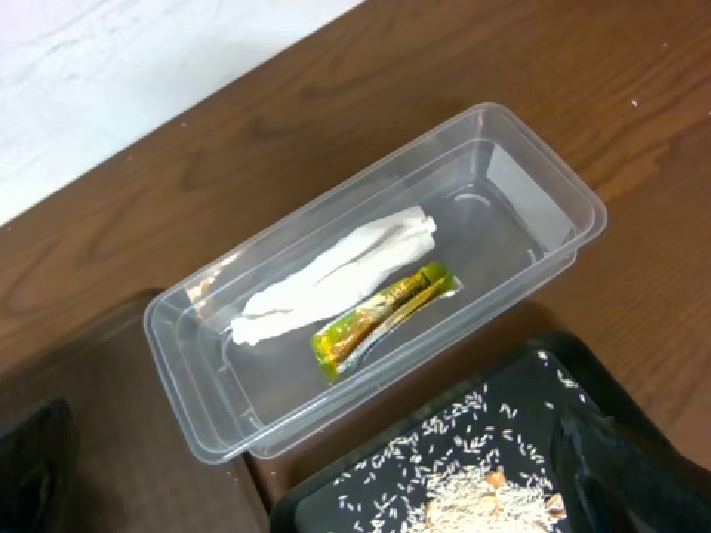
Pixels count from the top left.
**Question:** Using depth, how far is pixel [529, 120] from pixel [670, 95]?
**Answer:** Pixel [529, 120] and pixel [670, 95] sit about 125 mm from each other.

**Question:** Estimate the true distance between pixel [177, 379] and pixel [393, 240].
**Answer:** A straight line from pixel [177, 379] to pixel [393, 240] would be 208 mm long.

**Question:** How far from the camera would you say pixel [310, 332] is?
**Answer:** The camera sees pixel [310, 332] at a depth of 426 mm.

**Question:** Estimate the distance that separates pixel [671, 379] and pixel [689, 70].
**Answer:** The segment joining pixel [671, 379] and pixel [689, 70] has a length of 295 mm.

